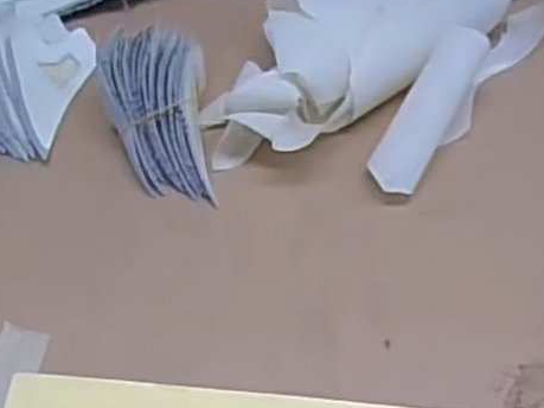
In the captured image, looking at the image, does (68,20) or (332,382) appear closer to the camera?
(332,382)

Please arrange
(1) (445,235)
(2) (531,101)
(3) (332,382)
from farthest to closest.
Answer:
(2) (531,101)
(1) (445,235)
(3) (332,382)

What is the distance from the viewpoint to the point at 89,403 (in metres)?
0.380

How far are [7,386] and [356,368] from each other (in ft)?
0.513

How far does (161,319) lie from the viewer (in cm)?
41.1

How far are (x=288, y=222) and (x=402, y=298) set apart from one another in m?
0.069

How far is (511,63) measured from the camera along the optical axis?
50.7 cm

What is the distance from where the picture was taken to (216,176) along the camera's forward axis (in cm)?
45.4

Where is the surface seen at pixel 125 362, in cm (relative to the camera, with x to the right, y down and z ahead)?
(-6.7, 7.2, 39.5)

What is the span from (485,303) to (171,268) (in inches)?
5.94

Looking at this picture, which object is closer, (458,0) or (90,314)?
(90,314)

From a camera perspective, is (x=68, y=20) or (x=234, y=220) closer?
(x=234, y=220)

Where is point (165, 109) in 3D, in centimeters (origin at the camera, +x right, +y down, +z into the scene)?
(-5.4, -4.7, 44.1)

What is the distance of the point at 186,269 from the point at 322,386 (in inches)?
3.55

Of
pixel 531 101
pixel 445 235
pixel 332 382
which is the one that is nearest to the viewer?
pixel 332 382

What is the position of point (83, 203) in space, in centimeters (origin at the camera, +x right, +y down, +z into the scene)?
(-9.7, 0.0, 44.8)

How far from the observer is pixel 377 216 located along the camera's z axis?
44.3 cm

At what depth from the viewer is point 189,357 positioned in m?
0.398

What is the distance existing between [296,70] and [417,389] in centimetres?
16.7

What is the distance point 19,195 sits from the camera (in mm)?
446

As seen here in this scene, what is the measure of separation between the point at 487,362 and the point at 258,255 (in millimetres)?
118

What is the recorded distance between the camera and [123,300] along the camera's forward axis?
0.416 metres

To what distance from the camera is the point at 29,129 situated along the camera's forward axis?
461 millimetres
